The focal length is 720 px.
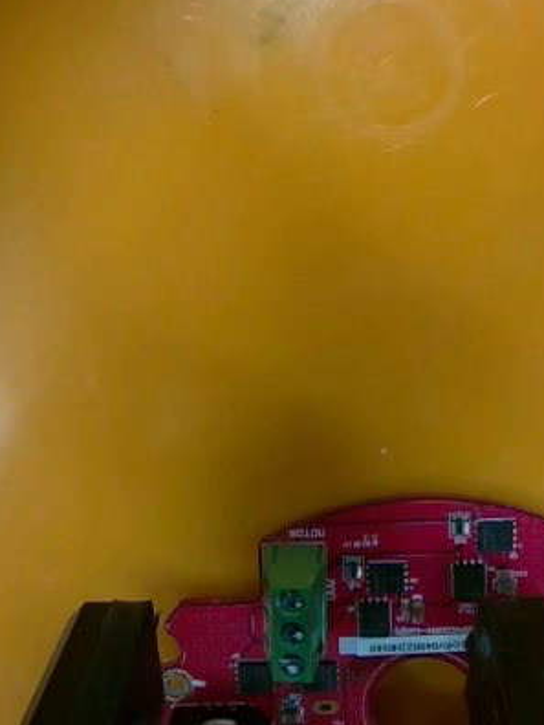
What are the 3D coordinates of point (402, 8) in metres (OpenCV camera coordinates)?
(0.018, -0.050, 0.097)

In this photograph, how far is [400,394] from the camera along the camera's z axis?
0.383 ft

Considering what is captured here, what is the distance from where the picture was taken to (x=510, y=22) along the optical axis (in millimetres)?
96

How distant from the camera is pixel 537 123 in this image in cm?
10.1

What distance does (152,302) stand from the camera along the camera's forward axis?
0.371 feet

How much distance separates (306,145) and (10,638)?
10.1cm

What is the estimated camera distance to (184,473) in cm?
12.3

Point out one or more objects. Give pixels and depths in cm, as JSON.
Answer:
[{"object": "round red circuit board", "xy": [429, 612], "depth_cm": 12.4}]

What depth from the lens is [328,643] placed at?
0.13 m

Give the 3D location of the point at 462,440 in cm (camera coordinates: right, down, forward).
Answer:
(3.2, 1.3, 11.9)

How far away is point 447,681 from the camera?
0.13 m

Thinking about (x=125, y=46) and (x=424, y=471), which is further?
(x=424, y=471)

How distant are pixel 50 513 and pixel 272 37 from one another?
85 mm

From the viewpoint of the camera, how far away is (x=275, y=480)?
0.12 m

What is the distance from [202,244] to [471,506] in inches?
2.42

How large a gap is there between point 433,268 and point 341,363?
0.069 feet
